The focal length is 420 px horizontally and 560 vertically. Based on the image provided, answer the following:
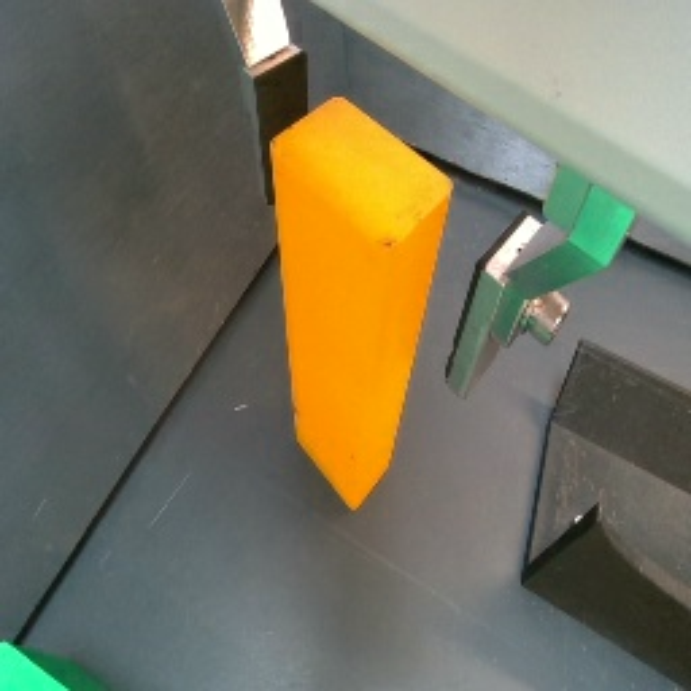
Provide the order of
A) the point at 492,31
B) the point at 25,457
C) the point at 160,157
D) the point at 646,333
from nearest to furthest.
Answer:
1. the point at 492,31
2. the point at 25,457
3. the point at 160,157
4. the point at 646,333

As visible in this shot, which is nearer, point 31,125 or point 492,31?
point 492,31

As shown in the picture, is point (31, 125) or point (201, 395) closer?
point (31, 125)

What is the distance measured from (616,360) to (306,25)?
0.296 m

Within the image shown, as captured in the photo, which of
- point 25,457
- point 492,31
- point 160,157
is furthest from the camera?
point 160,157

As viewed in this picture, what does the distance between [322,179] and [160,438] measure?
7.05 inches

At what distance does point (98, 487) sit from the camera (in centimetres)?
22.1

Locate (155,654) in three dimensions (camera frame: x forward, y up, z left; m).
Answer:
(0.200, -0.110, 0.087)

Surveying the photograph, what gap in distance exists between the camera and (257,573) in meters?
0.218

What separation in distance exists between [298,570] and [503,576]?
108mm

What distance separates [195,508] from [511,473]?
0.181 m

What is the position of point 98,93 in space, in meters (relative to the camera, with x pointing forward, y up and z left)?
(0.233, 0.107, 0.133)

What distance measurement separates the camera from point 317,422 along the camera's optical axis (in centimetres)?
20.8

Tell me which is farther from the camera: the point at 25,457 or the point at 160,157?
the point at 160,157

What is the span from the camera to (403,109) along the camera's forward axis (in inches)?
14.48

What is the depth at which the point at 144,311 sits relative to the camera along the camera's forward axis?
243 mm

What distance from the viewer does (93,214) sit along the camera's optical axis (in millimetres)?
228

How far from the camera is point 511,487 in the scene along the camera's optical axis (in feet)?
0.796

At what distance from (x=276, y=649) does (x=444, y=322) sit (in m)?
0.185

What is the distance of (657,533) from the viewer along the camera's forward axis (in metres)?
0.226

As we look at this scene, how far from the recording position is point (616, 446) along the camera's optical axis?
0.245 metres

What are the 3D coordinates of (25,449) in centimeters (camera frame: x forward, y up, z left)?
(20.1, -3.6, 15.0)

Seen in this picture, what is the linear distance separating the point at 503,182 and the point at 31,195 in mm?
328
